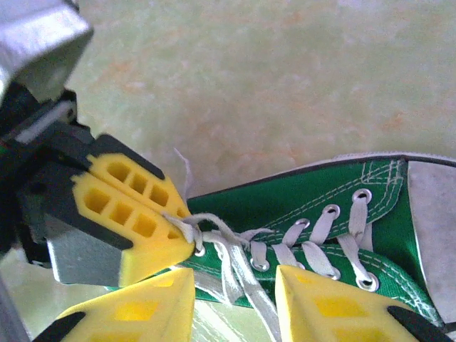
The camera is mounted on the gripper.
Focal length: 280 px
Increasing the gripper's distance from the sneaker seen at [366, 220] requires a lateral move to the left.
In image coordinates, the gripper lies on the following side of the top eyelet seen at [361, 192]: left.
